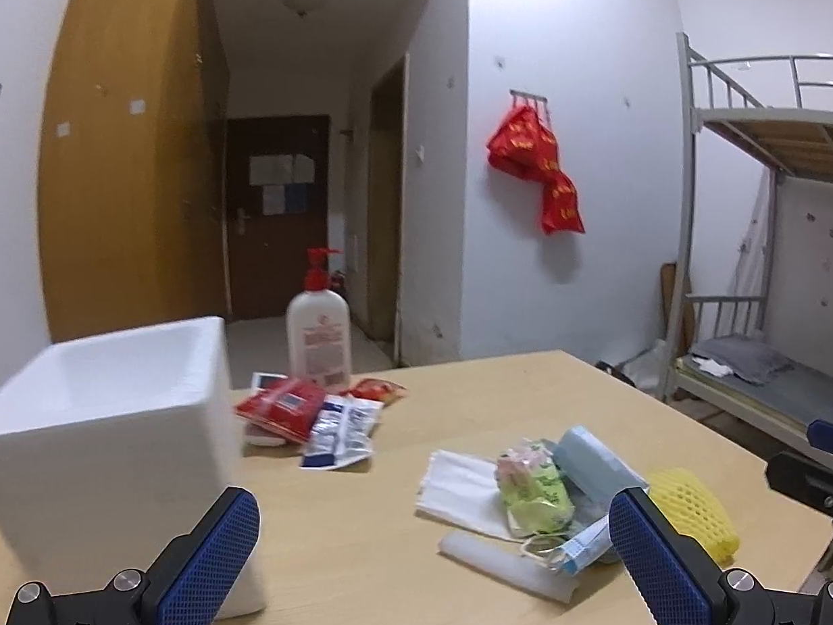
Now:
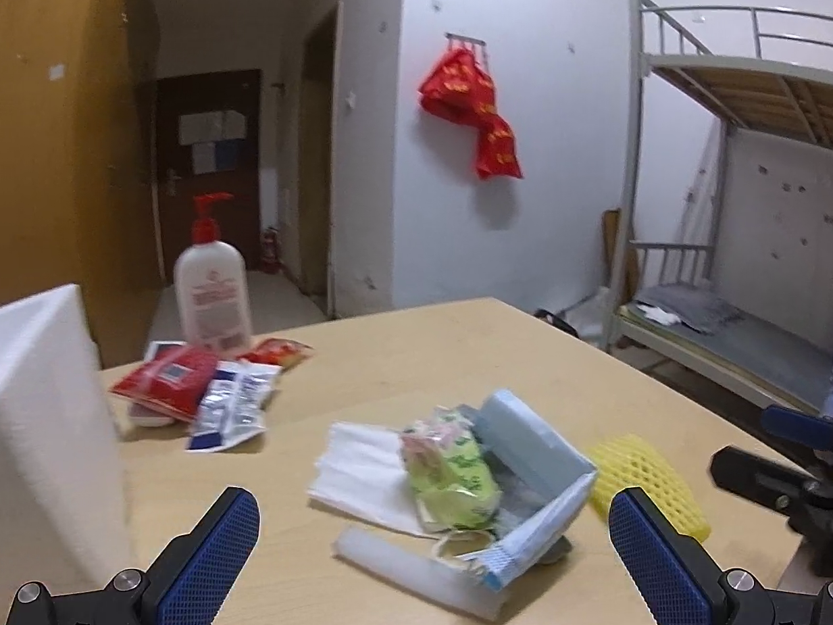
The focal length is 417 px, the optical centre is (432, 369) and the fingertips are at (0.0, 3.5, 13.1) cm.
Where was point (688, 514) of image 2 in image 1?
[722, 527]
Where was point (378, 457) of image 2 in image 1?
[473, 478]
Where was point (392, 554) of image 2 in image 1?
[487, 552]
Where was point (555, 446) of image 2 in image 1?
[618, 470]
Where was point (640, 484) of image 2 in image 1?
[684, 504]
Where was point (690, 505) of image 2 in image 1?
[724, 520]
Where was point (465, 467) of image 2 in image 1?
[548, 485]
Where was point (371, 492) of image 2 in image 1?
[469, 506]
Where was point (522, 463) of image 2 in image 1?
[591, 484]
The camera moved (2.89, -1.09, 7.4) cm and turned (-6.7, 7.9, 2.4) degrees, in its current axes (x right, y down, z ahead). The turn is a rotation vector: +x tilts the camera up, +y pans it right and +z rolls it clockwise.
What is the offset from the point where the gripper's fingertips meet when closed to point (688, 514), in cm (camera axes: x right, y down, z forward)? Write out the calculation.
Match in image 1: (722, 527)
Lens distortion: too large to triangulate
Estimated depth ~ 23.1 cm
Right of the camera ~ 17.3 cm
Down from the camera ~ 9.8 cm
From the fingertips = (right, down, depth) - fingertips = (17.3, 9.8, 23.1) - (0.0, 3.5, 13.1) = (17.3, 6.3, 10.0) cm
Would the fingertips close on that exact spot? no
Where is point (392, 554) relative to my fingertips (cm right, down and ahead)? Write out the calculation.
Match in image 1: (487, 552)
Lens distortion: small
Corrected for the turn = (487, 552) rotated by (6.7, -7.9, -2.4) degrees = (434, 494)
Parallax in y = 494 - 554 = -60 px
Pixels from centre = 494 - 369 = 125 px
Depth = (focal length * move down - pixels from centre * move ahead) / parallax = (417 * (-1.09) - 125 * 7.4) / (-60) = (-454.53 - 925) / (-60) = -1379.53 / (-60) = 23.0 cm
Right of the camera ~ -2.4 cm
Down from the camera ~ 11.0 cm
From the fingertips = (right, down, depth) - fingertips = (-2.4, 11.0, 23.0) - (0.0, 3.5, 13.1) = (-2.4, 7.5, 9.9) cm
Would the fingertips close on that exact spot? no
